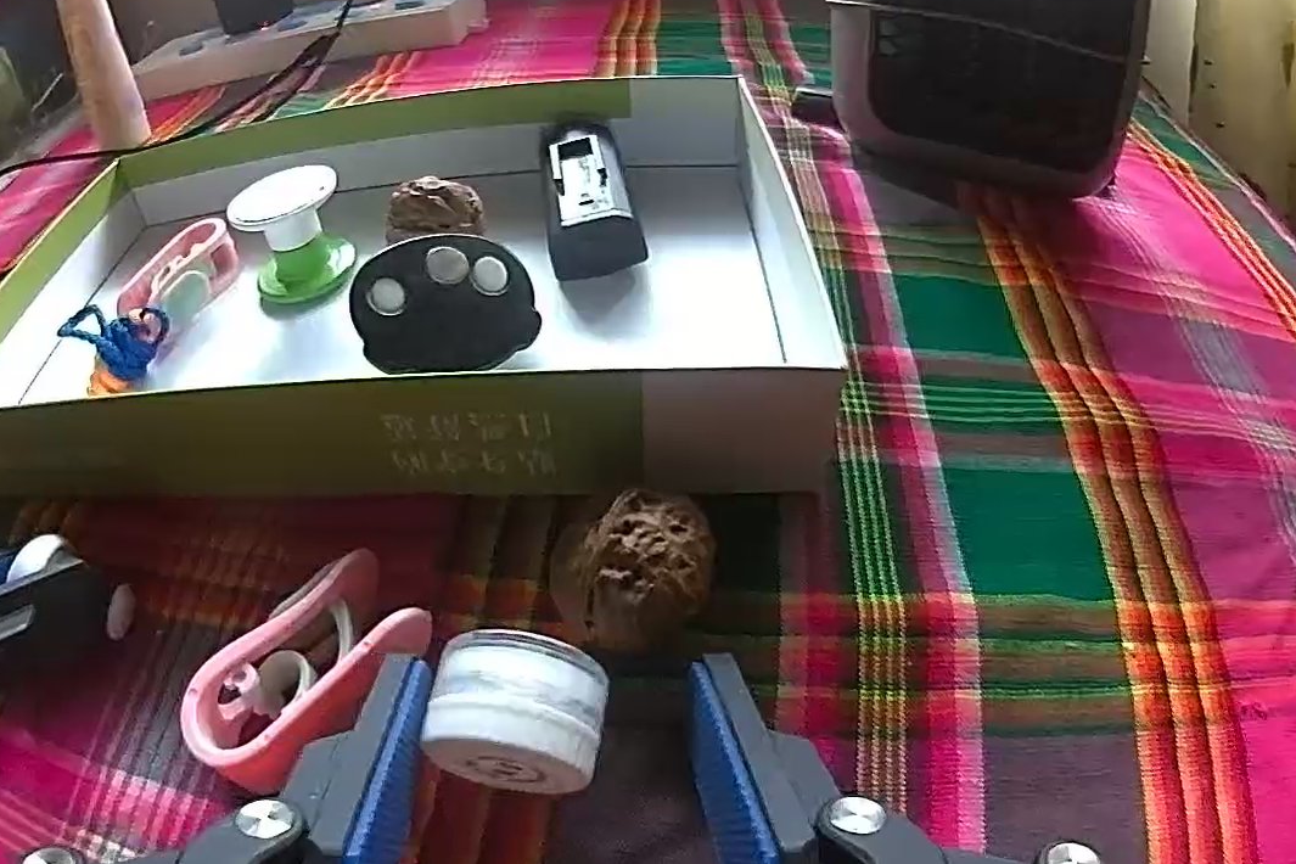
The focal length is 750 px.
Weighing the small white jar at 512,723 against the grey heater at 994,11 for camera distance, the nearer is the small white jar.
The width across the brown walnut at 634,565 works out to 2.8 cm.
The physical width of the small white jar at 512,723 comes out to 2.6 cm.
The camera is separated from the pink clip at 289,680 by 12.5 cm.
The segment joining the pink clip at 289,680 and the brown walnut at 634,565 has a length of 6.4 cm.
